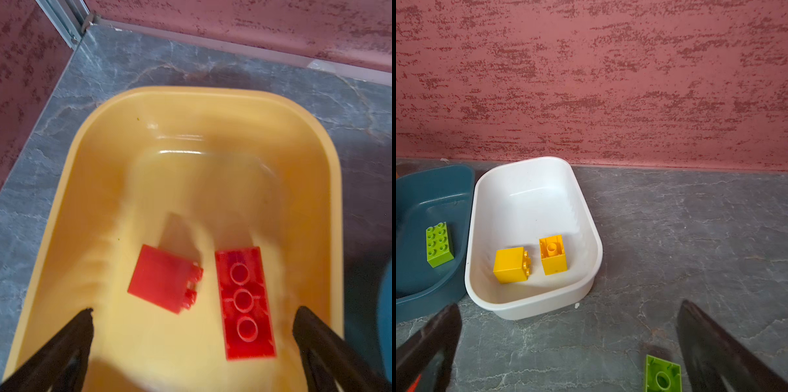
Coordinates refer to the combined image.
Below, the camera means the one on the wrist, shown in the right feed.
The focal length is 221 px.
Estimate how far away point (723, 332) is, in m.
0.07
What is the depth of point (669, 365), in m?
0.22
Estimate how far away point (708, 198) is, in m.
0.39
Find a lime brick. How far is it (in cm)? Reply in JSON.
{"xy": [662, 375], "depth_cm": 21.3}
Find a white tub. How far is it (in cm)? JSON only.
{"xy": [534, 170], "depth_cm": 41.5}
